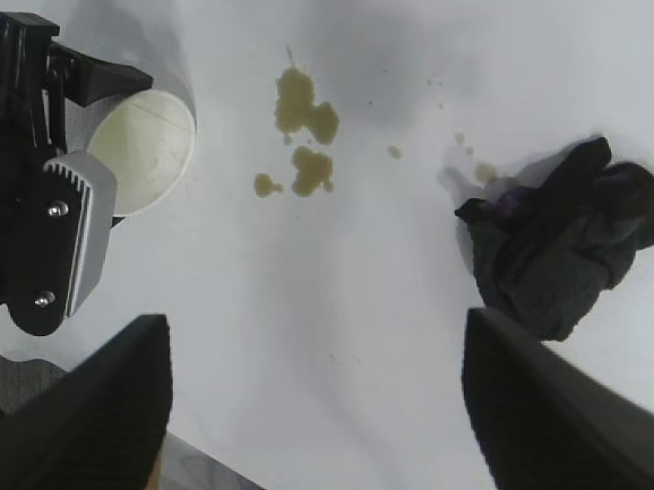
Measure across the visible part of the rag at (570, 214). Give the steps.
Real size ≈ 9.3 cm
Endpoints: (484, 301), (623, 162)
Apparent size = √((623 − 484)² + (301 − 162)²) = 197 px
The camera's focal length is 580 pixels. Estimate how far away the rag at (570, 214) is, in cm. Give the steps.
Distance = focal length × real size / apparent size = 580 × 9.3 / 197 = 27.4 cm
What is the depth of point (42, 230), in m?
0.24
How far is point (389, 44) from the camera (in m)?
0.32
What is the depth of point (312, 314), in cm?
37.4
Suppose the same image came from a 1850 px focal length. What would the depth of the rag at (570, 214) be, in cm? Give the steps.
Distance = focal length × real size / apparent size = 1850 × 9.3 / 197 = 87.3 cm
